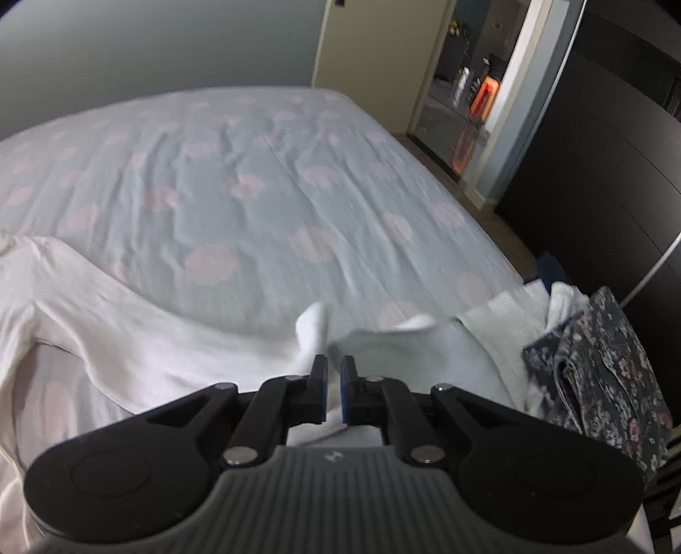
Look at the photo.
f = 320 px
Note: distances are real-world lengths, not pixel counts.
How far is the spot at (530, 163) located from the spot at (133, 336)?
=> around 174.9 cm
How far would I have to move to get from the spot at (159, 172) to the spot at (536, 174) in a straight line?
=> around 162.2 cm
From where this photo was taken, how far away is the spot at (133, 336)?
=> around 32.0 cm
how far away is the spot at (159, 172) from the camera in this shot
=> around 52.3 cm
